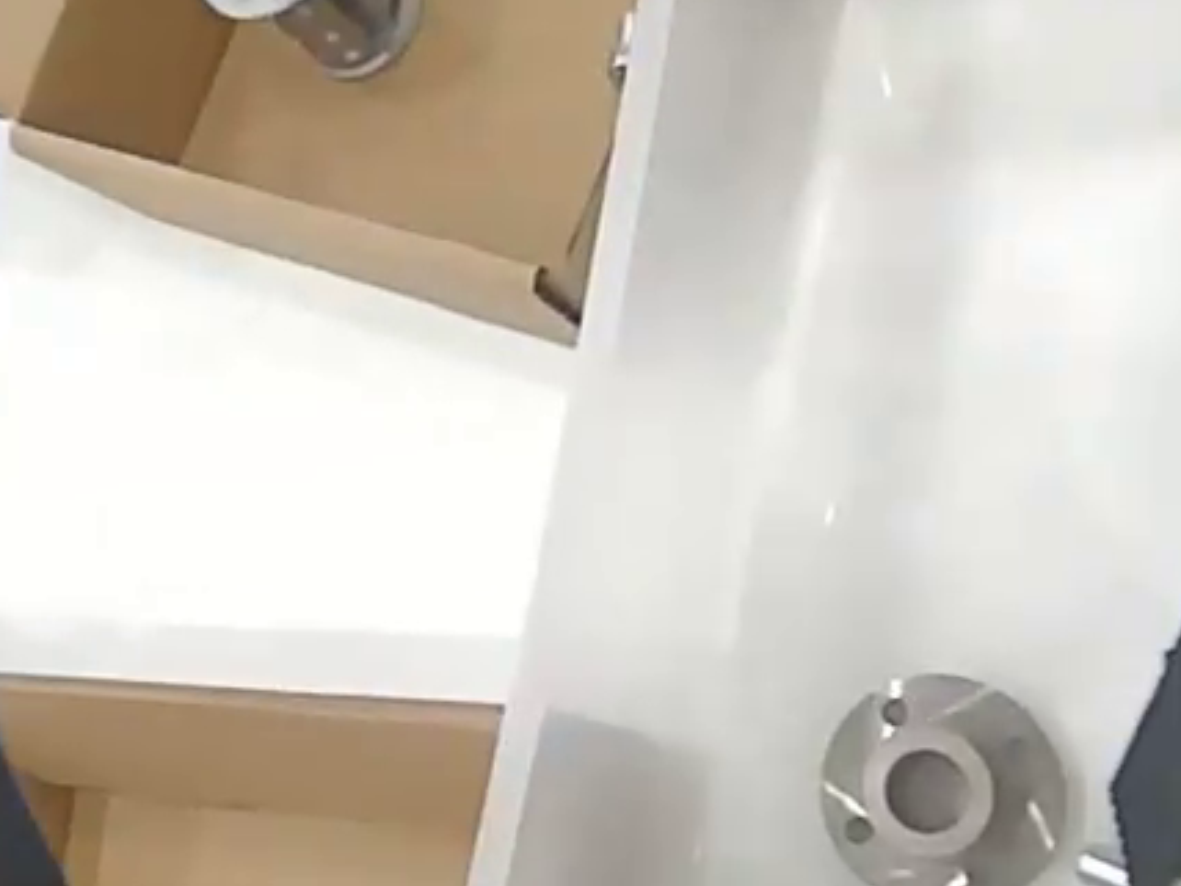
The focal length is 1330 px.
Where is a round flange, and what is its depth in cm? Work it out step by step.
Location: (942, 782)
Opposite edges: (820, 793), (1066, 793)
Span in the image = 1066 - 820 = 246 px
True span ≈ 5.5 cm
Distance from the camera = focal length × true span / span in the image = 1330 × 5.5 / 246 = 29.7 cm
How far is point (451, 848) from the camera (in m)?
0.367
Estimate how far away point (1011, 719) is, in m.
0.304
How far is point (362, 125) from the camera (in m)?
0.433
